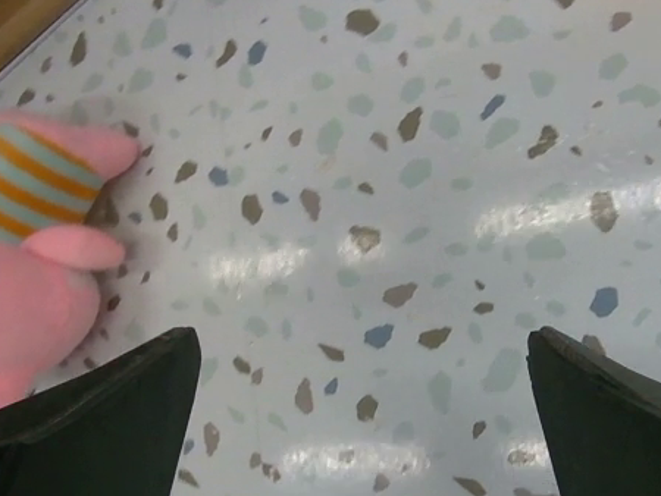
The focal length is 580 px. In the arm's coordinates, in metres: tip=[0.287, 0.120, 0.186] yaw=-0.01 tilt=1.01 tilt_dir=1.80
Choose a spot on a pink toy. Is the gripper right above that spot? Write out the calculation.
Pink toy: pixel (18, 278)
Going straight down, the gripper lands at: (478, 329)
Error right in the image ≈ -0.254 m
Error up in the image ≈ 0.028 m
Image right, in the arm's axes = (cos(yaw), sin(yaw)) = (cos(-0.01), sin(-0.01)) = (1.000, -0.010)
Image up, in the arm's axes = (-sin(yaw), cos(yaw)) = (0.010, 1.000)
Move = error right * image right + error up * image up = -0.254 * (1.000, -0.010) + 0.028 * (0.010, 1.000) = (-0.254, 0.031) m
Target = tip + move = (0.287, 0.120) + (-0.254, 0.031) = (0.033, 0.151) m
Length of the move = sqrt((-0.254)^2 + 0.031^2) = 0.256 m
Lined up (within 0.02 m)? 0.256 >= 0.02, so no
